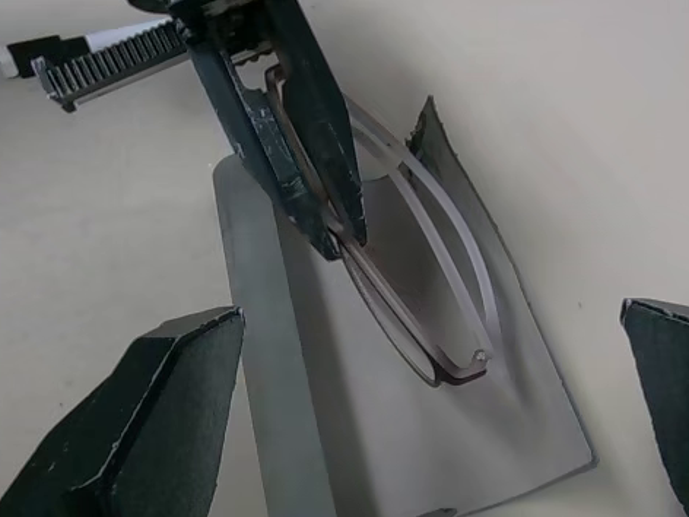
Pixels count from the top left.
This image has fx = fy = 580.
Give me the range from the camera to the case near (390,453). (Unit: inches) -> 7.3
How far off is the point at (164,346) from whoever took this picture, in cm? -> 7.8
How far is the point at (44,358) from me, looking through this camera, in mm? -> 197
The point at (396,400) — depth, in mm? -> 195
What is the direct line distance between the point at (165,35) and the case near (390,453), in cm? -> 14.1
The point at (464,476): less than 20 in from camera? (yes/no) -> yes
